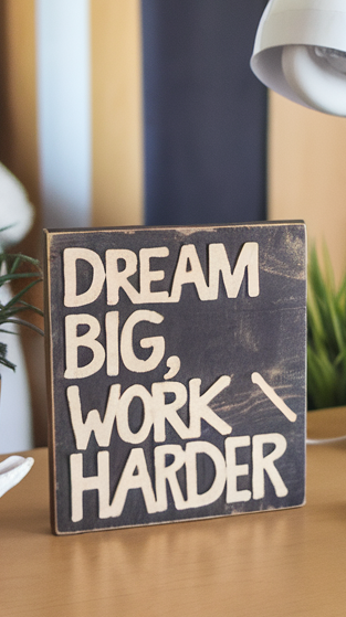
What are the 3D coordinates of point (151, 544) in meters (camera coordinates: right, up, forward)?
(-0.02, -0.17, 0.81)

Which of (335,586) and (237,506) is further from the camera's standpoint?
(237,506)

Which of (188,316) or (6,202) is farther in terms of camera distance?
(6,202)

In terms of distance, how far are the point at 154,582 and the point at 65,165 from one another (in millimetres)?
2243

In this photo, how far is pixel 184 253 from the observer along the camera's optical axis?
85cm

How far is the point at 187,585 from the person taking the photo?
0.74 metres

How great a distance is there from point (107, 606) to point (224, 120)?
5.57ft

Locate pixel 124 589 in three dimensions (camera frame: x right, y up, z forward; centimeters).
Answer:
(-3, -19, 73)

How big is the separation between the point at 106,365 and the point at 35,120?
2385 mm

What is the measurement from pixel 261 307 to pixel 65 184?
2089 mm

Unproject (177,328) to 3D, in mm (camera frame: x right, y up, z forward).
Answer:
(3, -15, 844)

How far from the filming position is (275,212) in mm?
2367

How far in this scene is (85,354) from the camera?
2.69ft

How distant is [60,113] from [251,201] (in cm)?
78

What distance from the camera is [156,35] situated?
2340 millimetres

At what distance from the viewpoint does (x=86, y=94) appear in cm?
274

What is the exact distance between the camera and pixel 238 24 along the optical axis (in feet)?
7.54

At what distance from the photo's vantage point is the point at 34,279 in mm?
939

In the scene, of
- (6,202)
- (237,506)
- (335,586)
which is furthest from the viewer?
(6,202)

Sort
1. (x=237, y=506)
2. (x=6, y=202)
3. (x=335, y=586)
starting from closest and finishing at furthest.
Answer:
(x=335, y=586) < (x=237, y=506) < (x=6, y=202)

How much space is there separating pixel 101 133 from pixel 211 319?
1.87 m

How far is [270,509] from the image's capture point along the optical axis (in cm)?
88

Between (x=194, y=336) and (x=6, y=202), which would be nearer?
(x=194, y=336)
